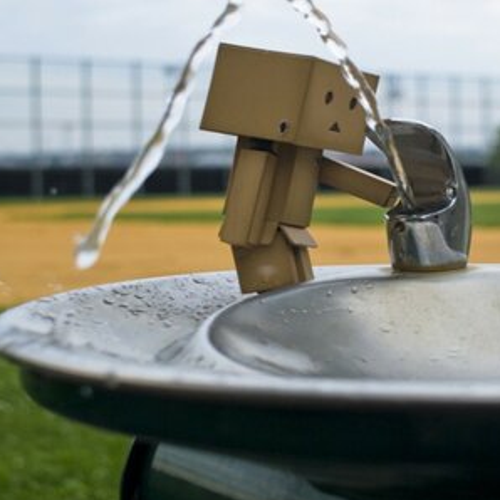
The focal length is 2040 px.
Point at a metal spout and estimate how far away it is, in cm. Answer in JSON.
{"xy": [432, 205], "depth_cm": 113.6}
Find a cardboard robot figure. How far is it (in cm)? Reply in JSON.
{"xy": [284, 156], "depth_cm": 108.8}
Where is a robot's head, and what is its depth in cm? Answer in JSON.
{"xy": [284, 99], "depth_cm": 105.6}
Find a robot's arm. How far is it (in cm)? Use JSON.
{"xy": [249, 197], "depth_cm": 107.8}
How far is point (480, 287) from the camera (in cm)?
109.5
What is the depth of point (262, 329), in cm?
103.4
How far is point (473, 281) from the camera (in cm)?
109.9
